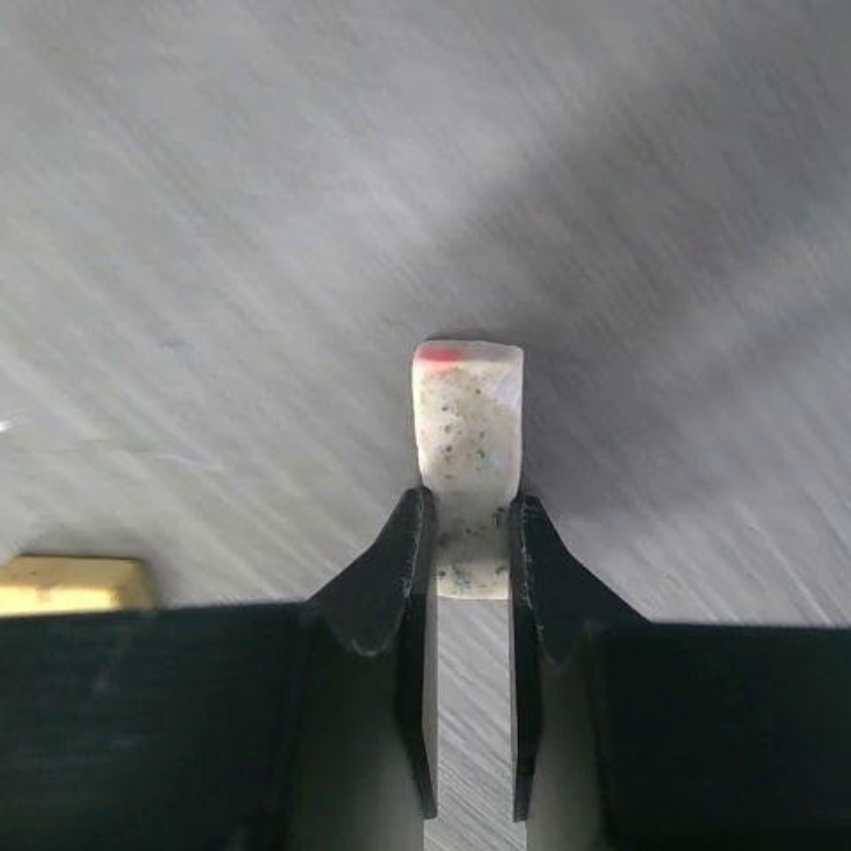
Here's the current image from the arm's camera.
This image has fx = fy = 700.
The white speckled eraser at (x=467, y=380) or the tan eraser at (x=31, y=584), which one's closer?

the white speckled eraser

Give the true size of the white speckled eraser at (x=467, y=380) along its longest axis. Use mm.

roughly 55mm

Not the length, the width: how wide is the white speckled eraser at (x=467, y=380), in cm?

roughly 1.9cm

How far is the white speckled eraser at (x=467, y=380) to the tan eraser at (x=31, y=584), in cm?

roughly 11.7cm

